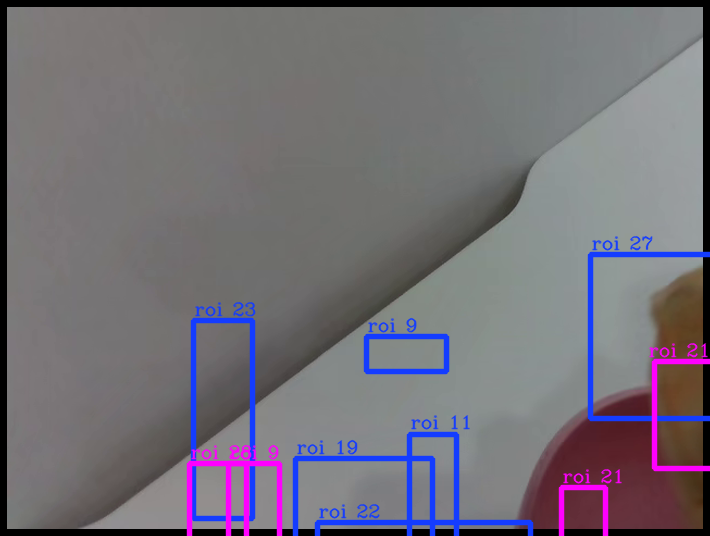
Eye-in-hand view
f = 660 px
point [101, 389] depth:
34.6 cm.
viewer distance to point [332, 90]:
32.6 cm.
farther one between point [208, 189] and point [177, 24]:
Point [208, 189].
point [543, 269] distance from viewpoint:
40.5 cm.
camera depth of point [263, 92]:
30.3 cm.
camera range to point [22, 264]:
28.1 cm.
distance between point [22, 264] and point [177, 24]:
11.8 cm.
